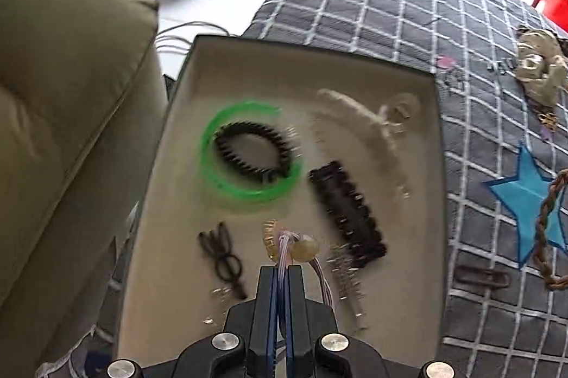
**Keeping the black beaded clip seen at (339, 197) where it is, which way must the shallow beige tray seen at (170, 280) be moved to reach it, right or left?**
Right.

**To reach the shallow beige tray seen at (170, 280) in this image, which way should the black beaded clip go vertically?**
Down.

